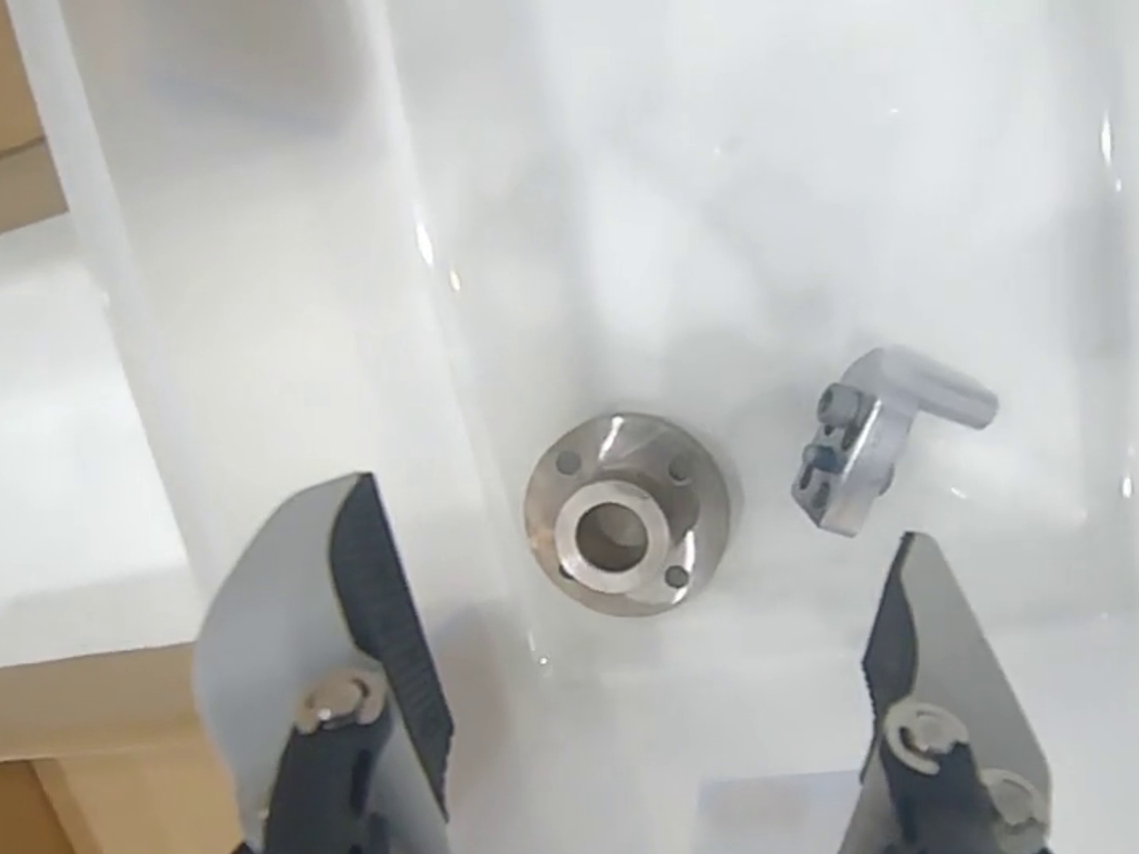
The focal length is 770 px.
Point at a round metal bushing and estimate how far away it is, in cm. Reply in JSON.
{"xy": [630, 519], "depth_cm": 20.0}
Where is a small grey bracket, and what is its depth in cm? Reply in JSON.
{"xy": [864, 414], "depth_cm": 17.6}
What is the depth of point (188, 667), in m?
0.229
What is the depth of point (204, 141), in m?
0.154
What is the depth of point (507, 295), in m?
0.204
